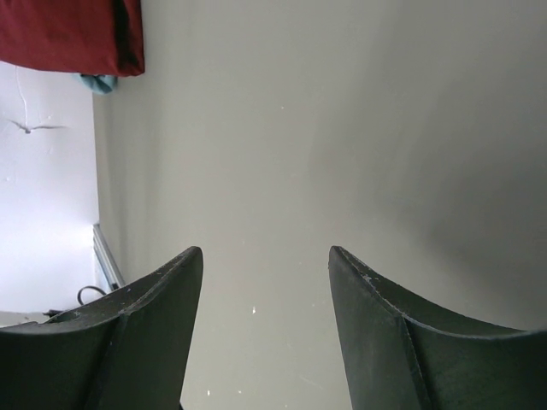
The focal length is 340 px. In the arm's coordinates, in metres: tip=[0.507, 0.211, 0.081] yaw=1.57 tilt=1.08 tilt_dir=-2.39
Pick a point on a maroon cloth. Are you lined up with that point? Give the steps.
Maroon cloth: at (73, 36)
Going straight down, the gripper lands at: (349, 233)
Error right in the image ≈ -0.340 m
Error up in the image ≈ 0.169 m
Image right, in the arm's axes = (cos(yaw), sin(yaw)) = (cos(1.57), sin(1.57)) = (0.001, 1.000)
Image up, in the arm's axes = (-sin(yaw), cos(yaw)) = (-1.000, 0.001)
Move = error right × image right + error up × image up = -0.340 × (0.001, 1.000) + 0.169 × (-1.000, 0.001) = (-0.169, -0.340) m
Target = tip + move = (0.507, 0.211) + (-0.169, -0.340) = (0.338, -0.129) m
Distance to move = √((-0.169)² + (-0.340)²) = 0.380 m
Lined up (within 0.02 m)? 0.380 ≥ 0.02, so no
